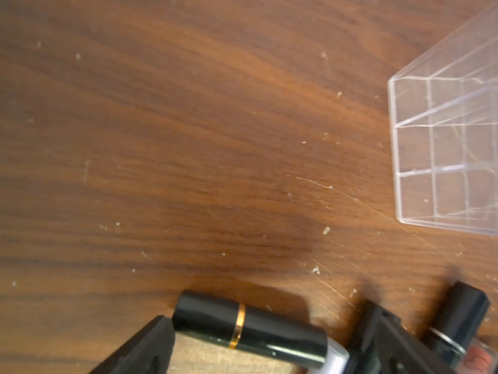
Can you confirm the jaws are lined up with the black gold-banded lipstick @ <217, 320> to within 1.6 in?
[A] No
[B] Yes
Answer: [B] Yes
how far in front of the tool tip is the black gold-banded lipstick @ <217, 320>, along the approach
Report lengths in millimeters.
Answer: 5 mm
